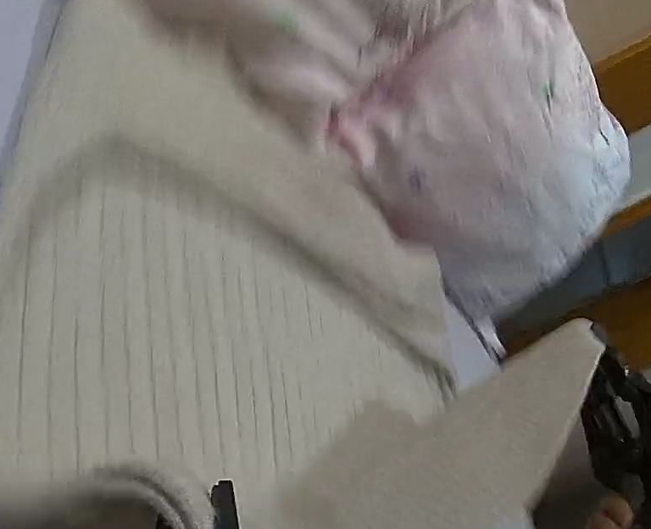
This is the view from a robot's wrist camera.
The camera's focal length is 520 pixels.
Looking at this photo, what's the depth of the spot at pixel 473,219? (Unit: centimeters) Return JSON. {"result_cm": 66.9}
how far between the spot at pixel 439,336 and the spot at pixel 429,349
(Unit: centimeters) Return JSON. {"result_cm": 4.0}
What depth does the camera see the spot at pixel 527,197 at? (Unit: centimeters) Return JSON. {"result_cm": 66.6}
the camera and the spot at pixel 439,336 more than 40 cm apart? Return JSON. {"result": true}
